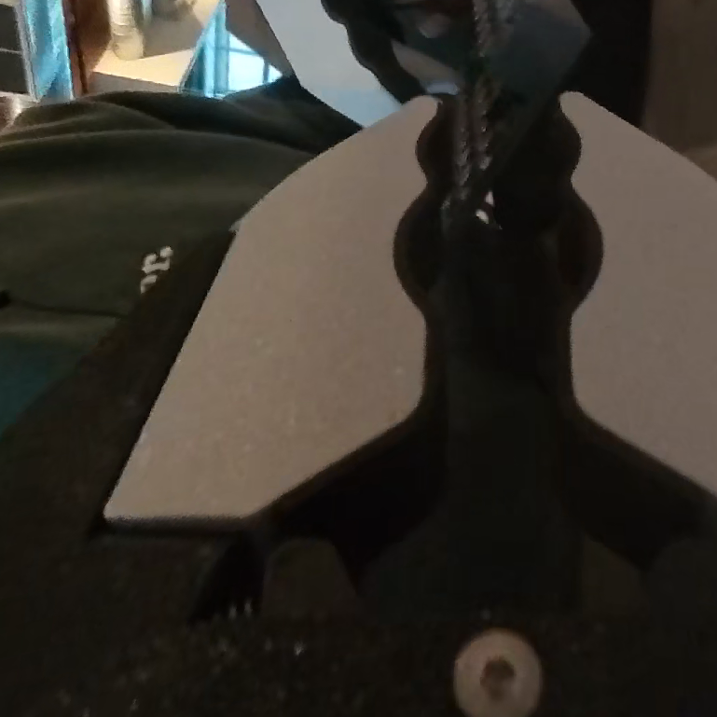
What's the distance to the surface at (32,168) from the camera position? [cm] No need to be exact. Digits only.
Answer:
37
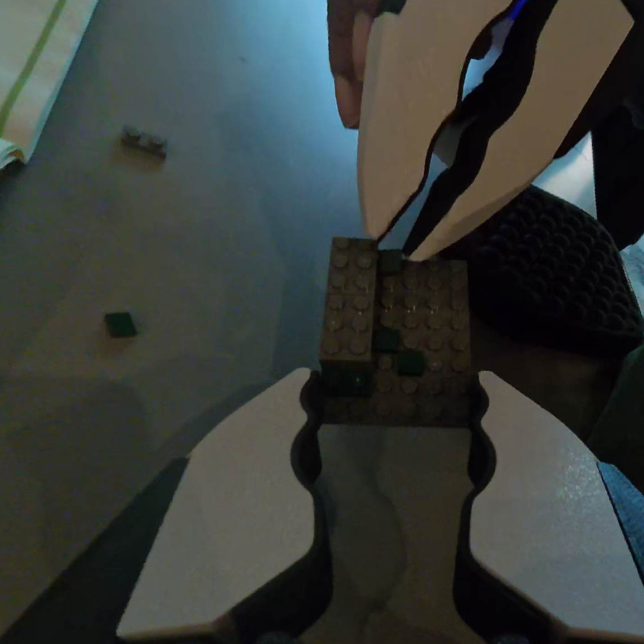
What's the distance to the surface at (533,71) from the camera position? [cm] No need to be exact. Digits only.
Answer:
14
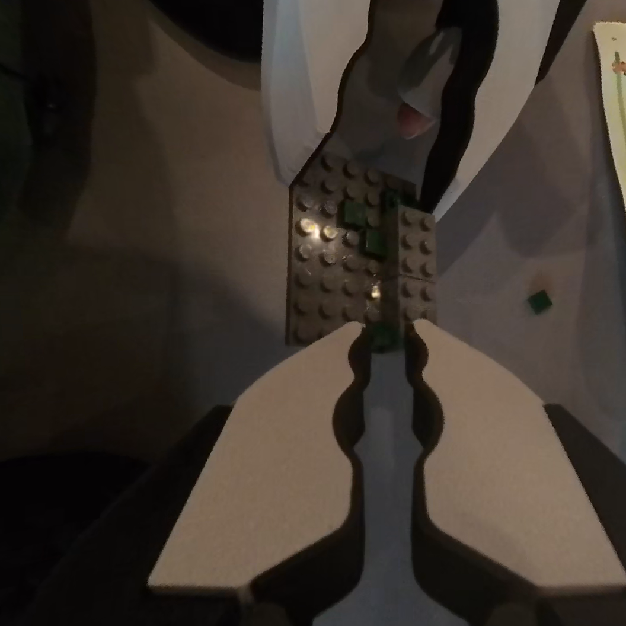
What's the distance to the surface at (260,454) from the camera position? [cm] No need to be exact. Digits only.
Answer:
8
